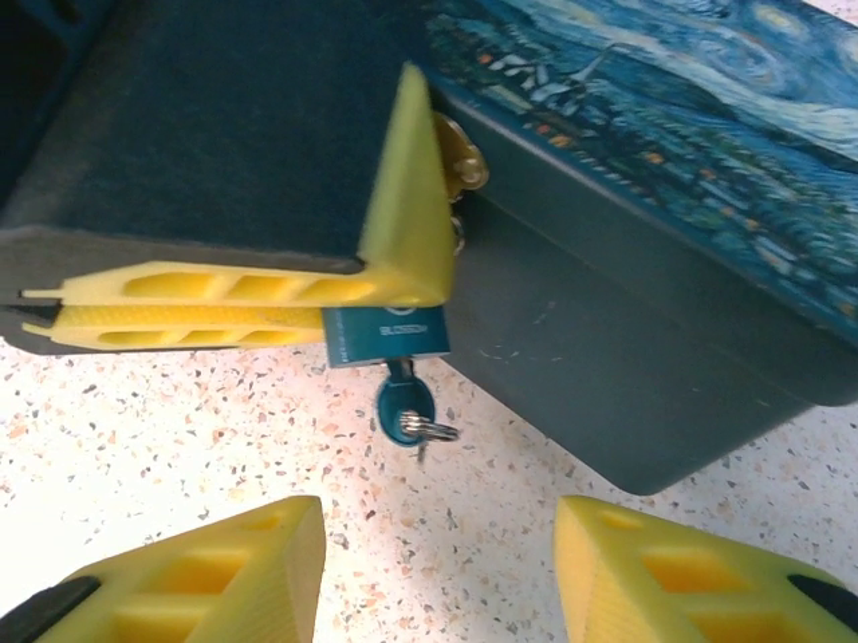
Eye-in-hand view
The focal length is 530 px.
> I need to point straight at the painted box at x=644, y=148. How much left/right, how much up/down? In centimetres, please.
3.6 centimetres right, 6.0 centimetres up.
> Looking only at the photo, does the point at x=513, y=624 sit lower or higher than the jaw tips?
Lower.
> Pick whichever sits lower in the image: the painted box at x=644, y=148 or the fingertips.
The fingertips.
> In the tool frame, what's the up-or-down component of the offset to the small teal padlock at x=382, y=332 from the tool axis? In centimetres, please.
3.0 centimetres up.
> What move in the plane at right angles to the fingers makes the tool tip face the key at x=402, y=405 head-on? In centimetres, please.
0.7 centimetres left, 1.7 centimetres up.
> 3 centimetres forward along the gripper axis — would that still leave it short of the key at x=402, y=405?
No.
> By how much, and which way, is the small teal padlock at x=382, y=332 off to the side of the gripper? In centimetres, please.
1.0 centimetres left.
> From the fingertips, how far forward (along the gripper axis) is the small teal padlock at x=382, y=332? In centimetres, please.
1.5 centimetres.
